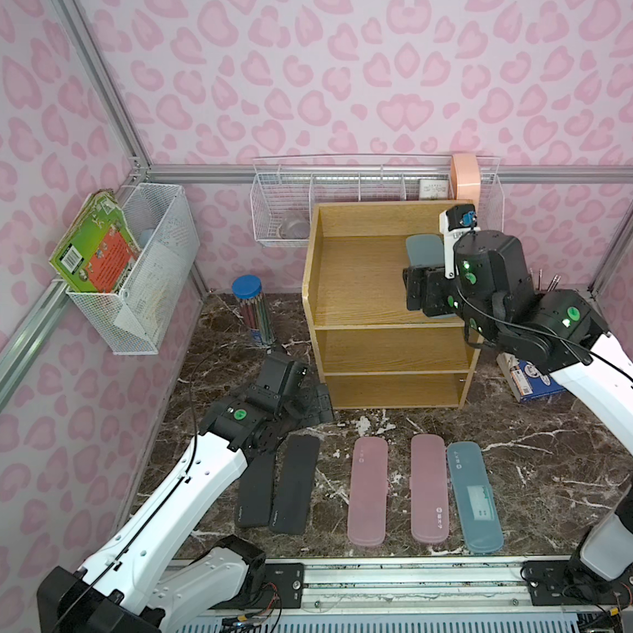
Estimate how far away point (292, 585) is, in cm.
74.5
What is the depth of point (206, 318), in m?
1.183
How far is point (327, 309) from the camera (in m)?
0.760
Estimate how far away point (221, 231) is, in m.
1.118
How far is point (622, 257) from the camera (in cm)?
114.6
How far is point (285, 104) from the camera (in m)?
0.880
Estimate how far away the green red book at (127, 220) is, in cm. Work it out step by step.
Endpoints: (113, 190), (141, 249)
Actual span ≈ 13.0 cm
Apparent span = √((141 - 113)² + (249 - 190)²) = 65 px
Focal length ≈ 410 px
Depth = focal length × actual span / apparent span = 410 × 13.0 / 65 = 82.0 cm
